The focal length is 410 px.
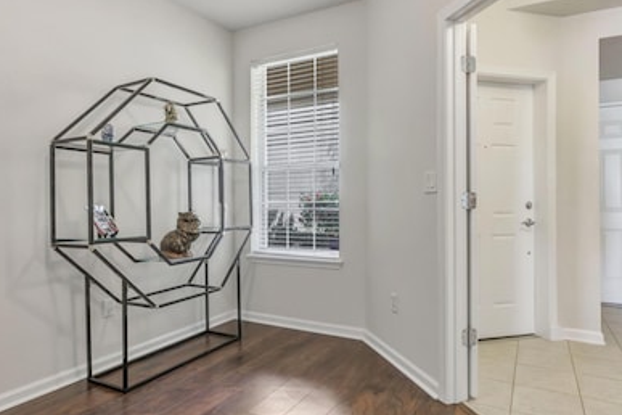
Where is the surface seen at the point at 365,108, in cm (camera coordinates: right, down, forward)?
(41, -73, 296)

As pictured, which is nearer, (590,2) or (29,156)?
(29,156)

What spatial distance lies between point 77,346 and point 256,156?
185cm

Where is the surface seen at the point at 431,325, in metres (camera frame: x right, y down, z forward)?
(0.65, 0.63, 2.20)

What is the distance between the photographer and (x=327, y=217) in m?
3.26

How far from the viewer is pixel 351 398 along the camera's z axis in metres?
2.16

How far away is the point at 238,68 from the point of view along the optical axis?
3.52 metres

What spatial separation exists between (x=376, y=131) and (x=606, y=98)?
271cm

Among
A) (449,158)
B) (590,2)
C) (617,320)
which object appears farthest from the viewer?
(617,320)

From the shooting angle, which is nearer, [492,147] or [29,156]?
[29,156]

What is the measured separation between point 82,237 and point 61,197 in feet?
0.88

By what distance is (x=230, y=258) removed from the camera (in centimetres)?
355

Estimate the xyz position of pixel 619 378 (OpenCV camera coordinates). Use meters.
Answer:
(1.79, 0.99, 2.33)

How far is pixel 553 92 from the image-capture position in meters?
2.93

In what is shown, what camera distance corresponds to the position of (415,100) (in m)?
2.32

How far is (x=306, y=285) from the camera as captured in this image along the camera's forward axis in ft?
10.7

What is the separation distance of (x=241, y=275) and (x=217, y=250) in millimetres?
328

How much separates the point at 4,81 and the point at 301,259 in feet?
7.07

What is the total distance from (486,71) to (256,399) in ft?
8.46

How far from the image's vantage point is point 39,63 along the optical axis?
225cm

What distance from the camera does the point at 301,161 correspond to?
334 centimetres

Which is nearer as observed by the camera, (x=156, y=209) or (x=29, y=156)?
(x=29, y=156)

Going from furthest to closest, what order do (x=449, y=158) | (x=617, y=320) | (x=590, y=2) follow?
1. (x=617, y=320)
2. (x=590, y=2)
3. (x=449, y=158)
